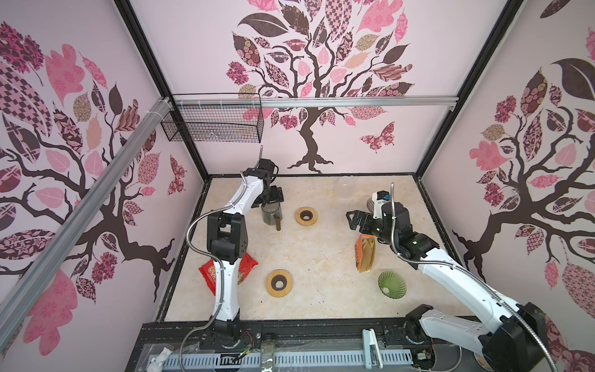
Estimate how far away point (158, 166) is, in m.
0.867
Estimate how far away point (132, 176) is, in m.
0.738
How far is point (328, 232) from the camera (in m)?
1.008
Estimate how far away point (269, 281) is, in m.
0.847
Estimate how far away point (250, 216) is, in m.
1.053
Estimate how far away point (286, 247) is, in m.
0.959
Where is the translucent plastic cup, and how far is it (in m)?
(345, 186), 1.153 m
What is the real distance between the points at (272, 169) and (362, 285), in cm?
56.3
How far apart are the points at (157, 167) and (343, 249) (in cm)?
81.0
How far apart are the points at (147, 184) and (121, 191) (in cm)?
12.4
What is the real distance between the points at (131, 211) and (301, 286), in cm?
64.3
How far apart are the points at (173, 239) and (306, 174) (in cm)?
71.5
